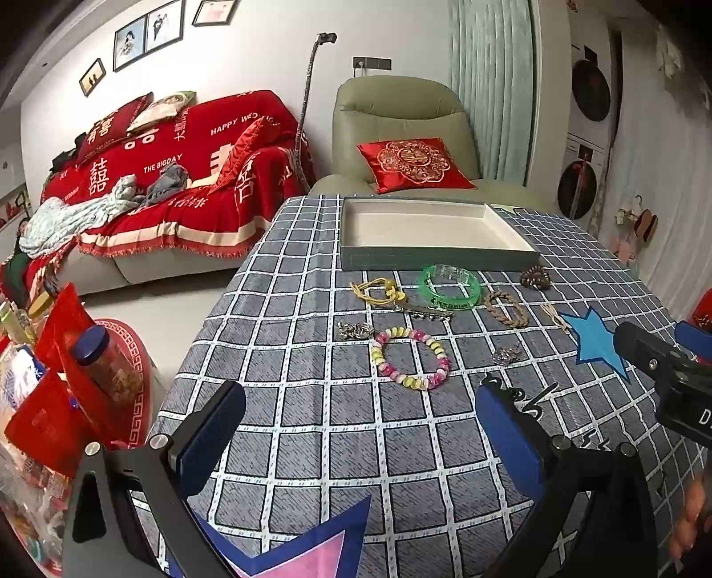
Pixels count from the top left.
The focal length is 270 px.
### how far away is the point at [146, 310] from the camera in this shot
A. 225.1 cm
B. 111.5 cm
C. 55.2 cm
B

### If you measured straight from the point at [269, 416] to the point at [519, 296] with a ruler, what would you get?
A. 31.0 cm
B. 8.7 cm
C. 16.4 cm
A

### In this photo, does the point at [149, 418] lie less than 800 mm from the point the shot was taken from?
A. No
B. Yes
B

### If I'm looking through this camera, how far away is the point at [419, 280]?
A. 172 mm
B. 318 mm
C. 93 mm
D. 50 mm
B

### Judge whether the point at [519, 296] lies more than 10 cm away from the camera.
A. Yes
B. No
A

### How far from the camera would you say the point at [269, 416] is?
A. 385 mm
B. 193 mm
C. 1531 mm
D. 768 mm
B

